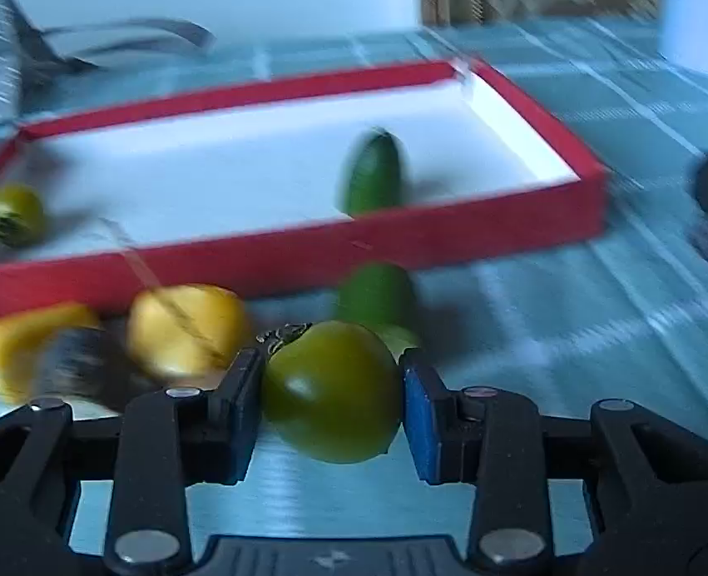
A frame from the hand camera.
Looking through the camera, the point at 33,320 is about 20.7 cm away.
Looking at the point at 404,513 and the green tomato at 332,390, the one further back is the point at 404,513.
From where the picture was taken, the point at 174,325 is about 20.9 cm away.
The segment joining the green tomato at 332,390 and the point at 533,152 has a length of 23.9 cm.
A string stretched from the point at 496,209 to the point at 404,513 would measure 13.0 cm.
